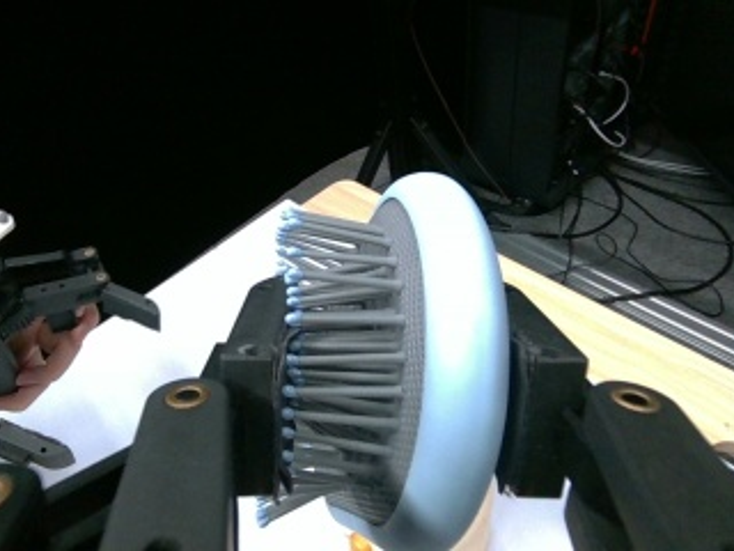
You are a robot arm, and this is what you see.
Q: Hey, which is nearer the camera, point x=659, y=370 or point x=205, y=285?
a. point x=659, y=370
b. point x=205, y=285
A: a.
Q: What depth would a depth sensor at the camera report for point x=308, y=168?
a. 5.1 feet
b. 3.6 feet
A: a.
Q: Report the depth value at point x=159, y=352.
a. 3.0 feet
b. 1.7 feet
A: b.
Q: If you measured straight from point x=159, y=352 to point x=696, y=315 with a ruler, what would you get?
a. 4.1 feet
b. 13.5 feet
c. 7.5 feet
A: a.
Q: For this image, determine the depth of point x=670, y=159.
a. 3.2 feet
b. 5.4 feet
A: b.
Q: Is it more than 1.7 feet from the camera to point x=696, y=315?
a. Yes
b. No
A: a.
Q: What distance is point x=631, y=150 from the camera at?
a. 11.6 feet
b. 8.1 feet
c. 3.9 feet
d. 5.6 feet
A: d.
